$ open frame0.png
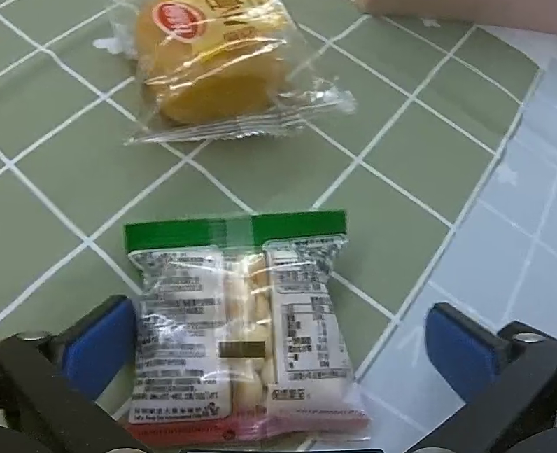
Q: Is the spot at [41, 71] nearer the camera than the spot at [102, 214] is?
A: no
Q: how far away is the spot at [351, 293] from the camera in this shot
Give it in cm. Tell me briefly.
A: 18.2 centimetres from the camera.
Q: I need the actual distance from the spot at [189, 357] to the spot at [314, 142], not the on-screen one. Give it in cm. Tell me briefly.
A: About 11.2 centimetres.
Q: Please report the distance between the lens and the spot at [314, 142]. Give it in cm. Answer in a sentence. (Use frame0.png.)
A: That's 21.4 centimetres.
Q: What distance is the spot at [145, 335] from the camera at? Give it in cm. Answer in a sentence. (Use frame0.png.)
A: That's 13.7 centimetres.
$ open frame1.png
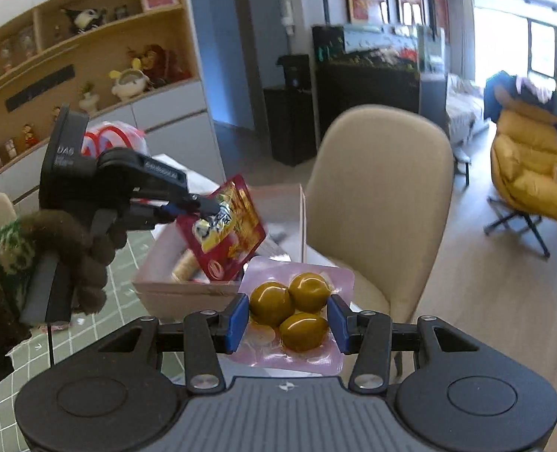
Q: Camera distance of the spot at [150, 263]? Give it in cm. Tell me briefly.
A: Somewhere near 31.9 centimetres.
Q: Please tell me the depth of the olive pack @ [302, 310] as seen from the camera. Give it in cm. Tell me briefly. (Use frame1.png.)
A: 13.2 centimetres.
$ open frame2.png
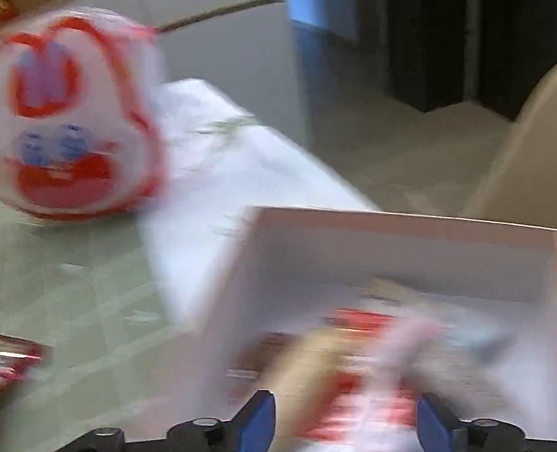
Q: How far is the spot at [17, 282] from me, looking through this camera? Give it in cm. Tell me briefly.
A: 39.1 centimetres from the camera.
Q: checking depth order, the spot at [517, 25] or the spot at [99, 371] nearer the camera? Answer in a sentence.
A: The nearer one is the spot at [99, 371].
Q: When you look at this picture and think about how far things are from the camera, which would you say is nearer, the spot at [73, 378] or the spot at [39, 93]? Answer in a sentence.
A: The spot at [73, 378] is nearer the lens.
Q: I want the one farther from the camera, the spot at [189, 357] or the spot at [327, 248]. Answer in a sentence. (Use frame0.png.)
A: I'd go with the spot at [327, 248].
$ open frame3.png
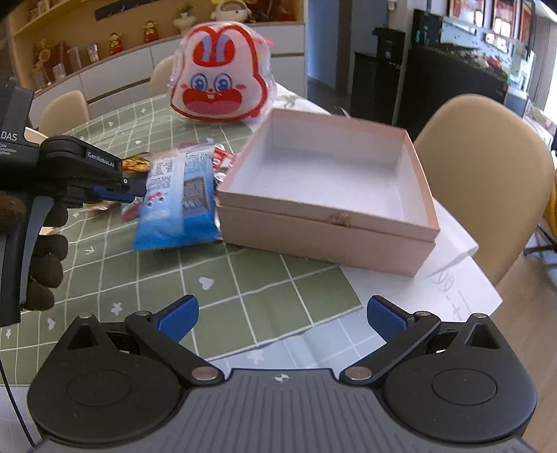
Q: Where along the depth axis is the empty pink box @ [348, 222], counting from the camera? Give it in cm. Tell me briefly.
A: Roughly 20.4 centimetres from the viewpoint.
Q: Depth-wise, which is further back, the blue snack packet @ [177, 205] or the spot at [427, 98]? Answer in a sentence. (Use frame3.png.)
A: The spot at [427, 98] is more distant.
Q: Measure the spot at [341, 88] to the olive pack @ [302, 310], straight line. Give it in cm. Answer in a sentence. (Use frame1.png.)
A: I get 222.0 centimetres.
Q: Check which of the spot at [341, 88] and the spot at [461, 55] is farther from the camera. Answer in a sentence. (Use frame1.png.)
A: The spot at [461, 55] is further.
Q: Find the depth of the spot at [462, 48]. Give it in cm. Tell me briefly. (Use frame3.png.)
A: Around 122.8 centimetres.
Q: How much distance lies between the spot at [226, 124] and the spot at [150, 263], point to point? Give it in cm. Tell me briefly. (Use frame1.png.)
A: ~348.1 centimetres
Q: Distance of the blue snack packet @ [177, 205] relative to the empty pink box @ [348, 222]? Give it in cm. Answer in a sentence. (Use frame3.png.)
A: The distance is about 17.0 centimetres.
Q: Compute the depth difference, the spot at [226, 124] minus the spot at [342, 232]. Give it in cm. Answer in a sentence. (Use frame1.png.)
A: I'd say 275.5 centimetres.
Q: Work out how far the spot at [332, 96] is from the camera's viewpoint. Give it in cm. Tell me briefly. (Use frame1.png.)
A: 210.1 centimetres or so.
